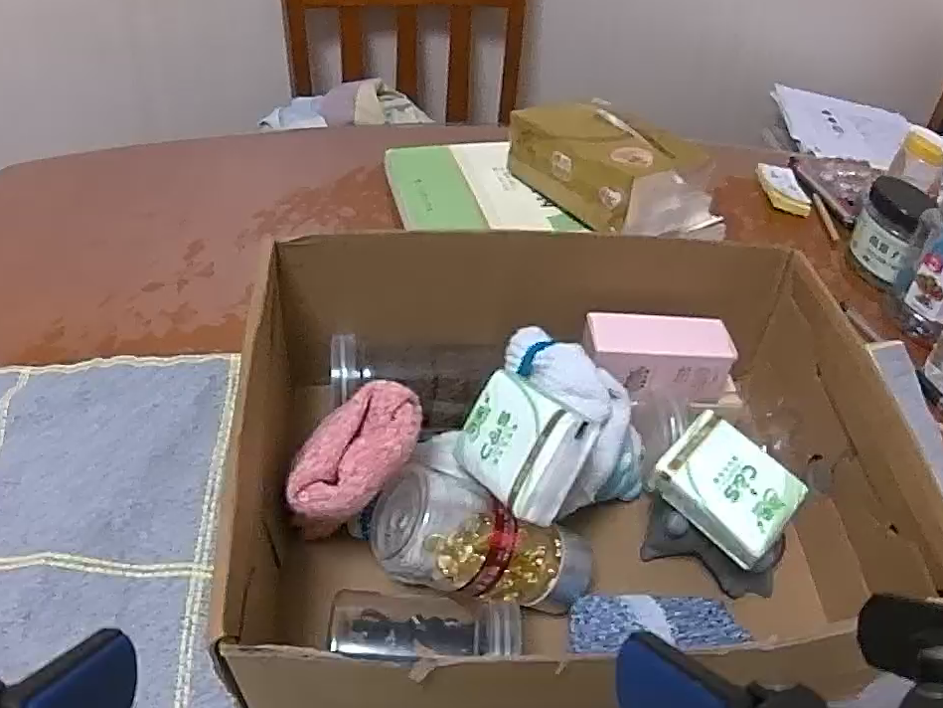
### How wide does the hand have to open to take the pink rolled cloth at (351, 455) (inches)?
approximately 1.5 inches

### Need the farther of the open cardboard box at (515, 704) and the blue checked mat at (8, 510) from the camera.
the blue checked mat

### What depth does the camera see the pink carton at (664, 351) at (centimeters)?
approximately 35.8 centimeters

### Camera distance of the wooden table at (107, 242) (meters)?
approximately 0.542 meters

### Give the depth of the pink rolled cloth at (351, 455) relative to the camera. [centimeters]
approximately 30.2 centimeters

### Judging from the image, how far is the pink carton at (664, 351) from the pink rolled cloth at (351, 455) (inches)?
approximately 6.9 inches

